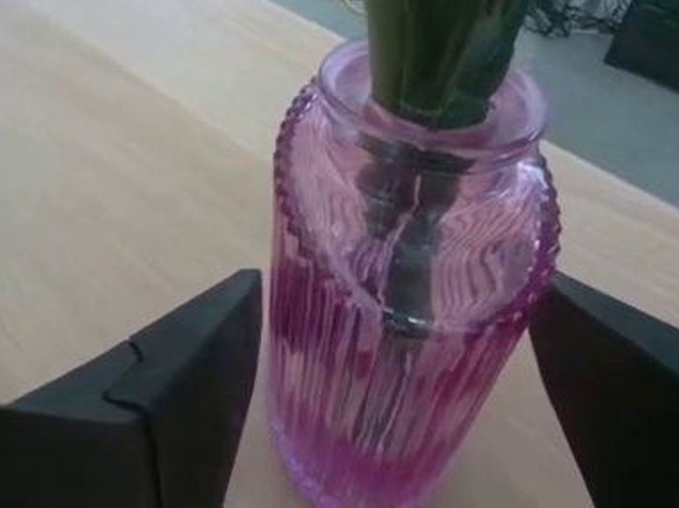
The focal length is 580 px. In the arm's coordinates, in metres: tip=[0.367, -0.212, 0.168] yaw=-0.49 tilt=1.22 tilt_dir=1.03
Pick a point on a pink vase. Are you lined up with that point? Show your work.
Pink vase: pixel (413, 277)
Where the gripper would land if it went straight down: (366, 392)
Error right in the image ≈ -0.004 m
Error up in the image ≈ -0.018 m (as if seen from straight overhead; perspective puts the point's pixel above the landing spot)
Image right, in the arm's axes = (cos(yaw), sin(yaw)) = (cos(-0.49), sin(-0.49)) = (0.882, -0.471)
Image up, in the arm's axes = (-sin(yaw), cos(yaw)) = (0.471, 0.882)
Move = error right × image right + error up × image up = -0.004 × (0.882, -0.471) + (-0.018) × (0.471, 0.882) = (-0.012, -0.014) m
Goal = tip + move = (0.367, -0.212) + (-0.012, -0.014) = (0.355, -0.226) m
Length of the move = √((-0.012)² + (-0.014)²) = 0.018 m
Lined up (within 0.02 m)? 0.018 < 0.02, so yes
